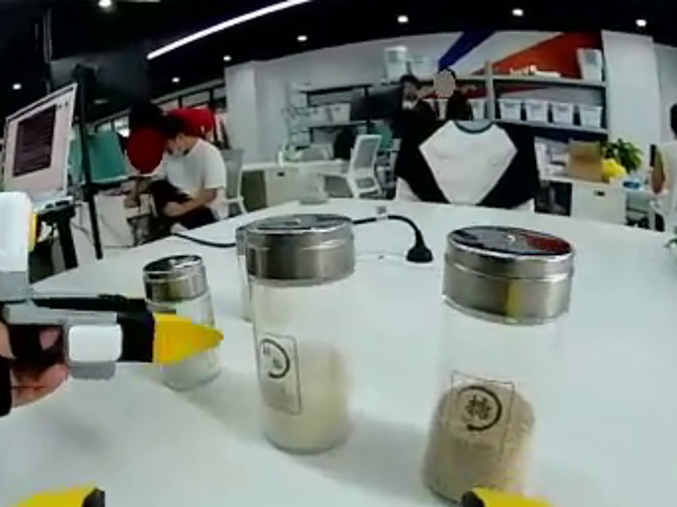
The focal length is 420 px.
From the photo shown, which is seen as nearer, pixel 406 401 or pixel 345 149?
pixel 406 401

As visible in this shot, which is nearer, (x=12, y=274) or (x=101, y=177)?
(x=12, y=274)

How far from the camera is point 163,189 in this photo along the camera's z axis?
2.260m

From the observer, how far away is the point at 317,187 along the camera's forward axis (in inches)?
143.24

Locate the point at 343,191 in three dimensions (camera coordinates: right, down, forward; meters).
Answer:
(0.047, -0.528, 3.516)

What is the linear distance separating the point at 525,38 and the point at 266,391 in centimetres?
544.2

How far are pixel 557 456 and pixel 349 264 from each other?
160 millimetres

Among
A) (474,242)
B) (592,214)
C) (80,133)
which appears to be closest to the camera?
(474,242)

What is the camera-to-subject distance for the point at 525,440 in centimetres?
15.3

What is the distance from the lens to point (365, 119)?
3866 millimetres

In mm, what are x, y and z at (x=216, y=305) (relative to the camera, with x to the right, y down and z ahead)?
(-130, 55, 432)

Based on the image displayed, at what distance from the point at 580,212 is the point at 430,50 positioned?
11.416 feet

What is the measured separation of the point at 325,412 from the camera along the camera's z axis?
203mm

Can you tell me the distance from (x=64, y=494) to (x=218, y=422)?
15.7 cm

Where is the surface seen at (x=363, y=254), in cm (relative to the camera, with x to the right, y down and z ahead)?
(3.6, 0.1, 61.4)

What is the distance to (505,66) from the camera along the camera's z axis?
4498mm

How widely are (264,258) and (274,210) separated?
0.892 m

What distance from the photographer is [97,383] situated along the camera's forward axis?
0.274 metres

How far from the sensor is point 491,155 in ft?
4.051

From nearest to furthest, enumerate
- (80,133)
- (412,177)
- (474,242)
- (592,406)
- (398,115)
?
(474,242)
(592,406)
(412,177)
(80,133)
(398,115)

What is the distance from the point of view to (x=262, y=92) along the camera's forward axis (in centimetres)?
574.5

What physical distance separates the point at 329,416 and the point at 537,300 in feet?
0.406

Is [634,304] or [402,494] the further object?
[634,304]
